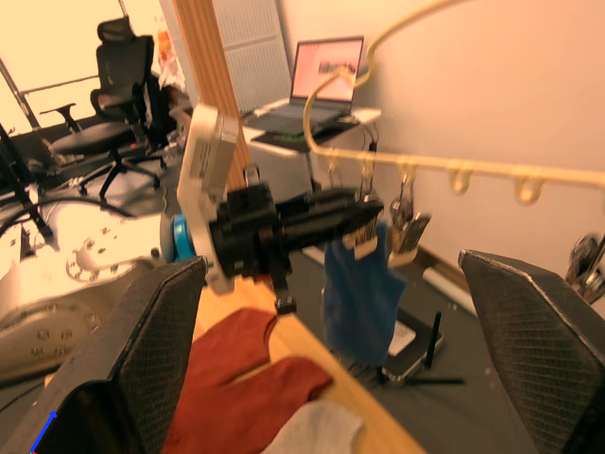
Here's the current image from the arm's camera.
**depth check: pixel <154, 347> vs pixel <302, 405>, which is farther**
Pixel <302, 405> is further.

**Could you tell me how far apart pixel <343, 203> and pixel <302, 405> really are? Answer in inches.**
approx 8.8 inches

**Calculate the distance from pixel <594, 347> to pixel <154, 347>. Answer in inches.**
3.0 inches

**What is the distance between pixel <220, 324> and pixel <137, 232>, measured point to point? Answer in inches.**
Best guess: 10.0 inches.

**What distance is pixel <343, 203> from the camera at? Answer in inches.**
Roughly 9.8 inches from the viewpoint.

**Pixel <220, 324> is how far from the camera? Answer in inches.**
Depth: 18.3 inches.

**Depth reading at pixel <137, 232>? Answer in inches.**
It's about 9.4 inches away.

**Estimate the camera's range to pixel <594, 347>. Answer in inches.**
Estimated at 2.4 inches.

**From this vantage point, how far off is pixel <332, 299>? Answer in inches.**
13.1 inches.

